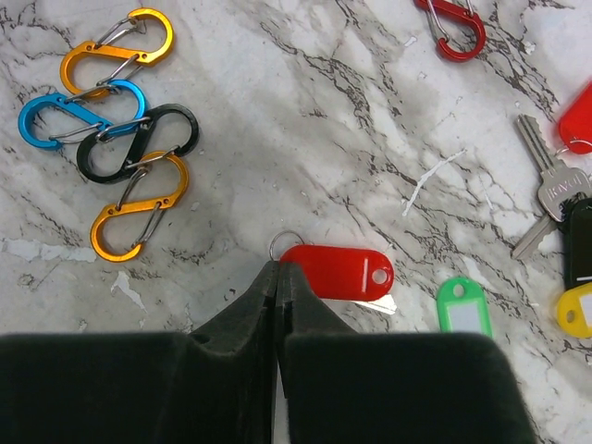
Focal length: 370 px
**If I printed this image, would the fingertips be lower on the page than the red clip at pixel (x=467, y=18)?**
Yes.

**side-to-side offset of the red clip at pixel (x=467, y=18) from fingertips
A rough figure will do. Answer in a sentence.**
To be in line with the red clip at pixel (x=467, y=18), the fingertips should slide 9 cm to the right.

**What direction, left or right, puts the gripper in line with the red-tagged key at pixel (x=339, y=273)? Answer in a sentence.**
To line up with the red-tagged key at pixel (x=339, y=273), the gripper must shift right.

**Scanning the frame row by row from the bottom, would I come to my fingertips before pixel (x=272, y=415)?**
No.

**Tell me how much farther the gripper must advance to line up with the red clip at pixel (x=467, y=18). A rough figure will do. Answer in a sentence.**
The approach depth from the fingertips to the red clip at pixel (x=467, y=18) is about 10 cm.

